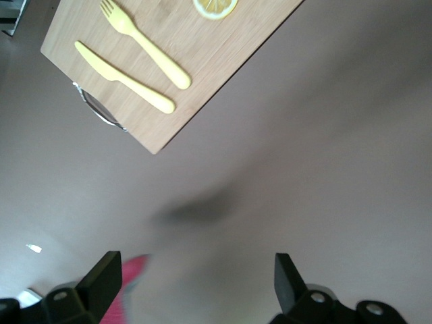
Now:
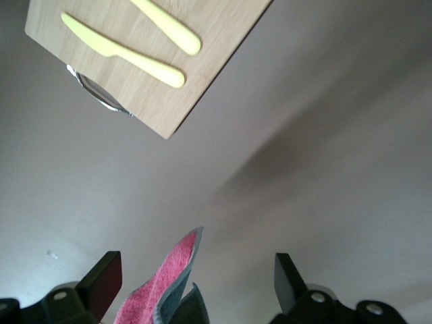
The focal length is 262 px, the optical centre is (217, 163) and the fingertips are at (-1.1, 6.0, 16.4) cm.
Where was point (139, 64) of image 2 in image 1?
[137, 90]
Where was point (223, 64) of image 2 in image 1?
[207, 99]
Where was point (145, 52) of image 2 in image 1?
[143, 82]
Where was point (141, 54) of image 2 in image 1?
[139, 82]
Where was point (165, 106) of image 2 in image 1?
[155, 127]
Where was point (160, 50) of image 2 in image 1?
[157, 81]
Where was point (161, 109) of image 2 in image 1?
[152, 129]
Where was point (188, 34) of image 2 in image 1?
[181, 72]
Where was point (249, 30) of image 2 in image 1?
[231, 76]
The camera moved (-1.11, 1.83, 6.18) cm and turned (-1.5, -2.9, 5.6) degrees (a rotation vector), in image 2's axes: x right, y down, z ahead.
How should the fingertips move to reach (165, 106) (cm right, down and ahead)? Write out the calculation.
Match in image 1: (155, 127)
Lens distortion: small
With the camera's turn undone = (155, 127) rotated by (1.5, 2.9, -5.6) degrees = (165, 126)
Shift in y = 126 - 106 = 20 px
Pixels from centre = 126 - 163 = -37 px
Depth = (focal length * move down - pixels from centre * move ahead) / shift = (262 * 1.83 - (-37) * 6.18) / 20 = (479.46 - (-228.66)) / 20 = 708.12 / 20 = 35.4 cm
Right of the camera = (x - centre x) * depth / focal length = (165 - 217) * 35.4 / 262 = -7.0 cm
Down from the camera = (y - centre y) * depth / focal length = (106 - 163) * 35.4 / 262 = -7.7 cm
From the fingertips = (right, down, depth) - fingertips = (-7.0, -7.7, 35.4) - (-1.1, 6.0, 16.4) = (-5.9, -13.7, 19.0) cm
Would the fingertips close on that exact spot? no
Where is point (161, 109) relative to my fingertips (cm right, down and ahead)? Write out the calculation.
Match in image 1: (152, 129)
Lens distortion: small
With the camera's turn undone = (152, 129) rotated by (1.5, 2.9, -5.6) degrees = (162, 128)
Shift in y = 128 - 109 = 19 px
Pixels from centre = 128 - 163 = -35 px
Depth = (focal length * move down - pixels from centre * move ahead) / shift = (262 * 1.83 - (-35) * 6.18) / 19 = (479.46 - (-216.3)) / 19 = 695.76 / 19 = 36.6 cm
Right of the camera = (x - centre x) * depth / focal length = (161 - 217) * 36.6 / 262 = -7.8 cm
Down from the camera = (y - centre y) * depth / focal length = (109 - 163) * 36.6 / 262 = -7.5 cm
From the fingertips = (right, down, depth) - fingertips = (-7.8, -7.5, 36.6) - (-1.1, 6.0, 16.4) = (-6.7, -13.5, 20.2) cm
Would the fingertips close on that exact spot? no
